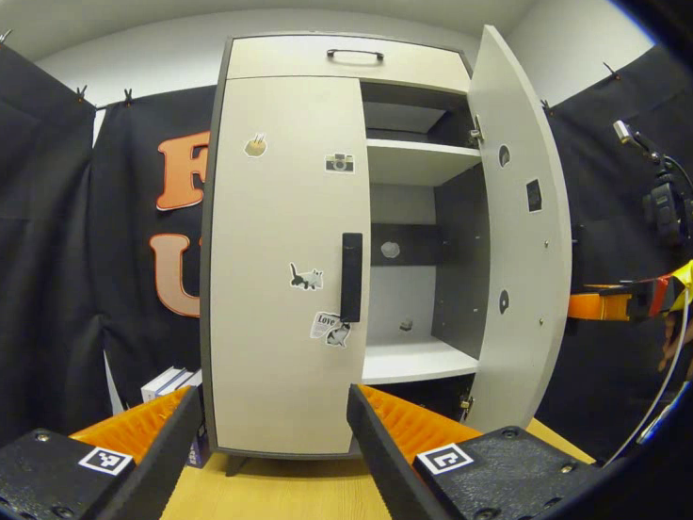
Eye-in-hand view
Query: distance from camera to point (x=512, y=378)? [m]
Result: roughly 0.42 metres
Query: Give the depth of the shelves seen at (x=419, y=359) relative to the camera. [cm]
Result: roughly 62 centimetres
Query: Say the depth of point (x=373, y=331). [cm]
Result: roughly 81 centimetres
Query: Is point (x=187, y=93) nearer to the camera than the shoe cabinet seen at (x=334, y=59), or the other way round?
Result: the shoe cabinet seen at (x=334, y=59)
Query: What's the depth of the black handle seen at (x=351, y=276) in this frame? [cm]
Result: roughly 45 centimetres
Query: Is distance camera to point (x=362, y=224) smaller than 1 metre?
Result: yes
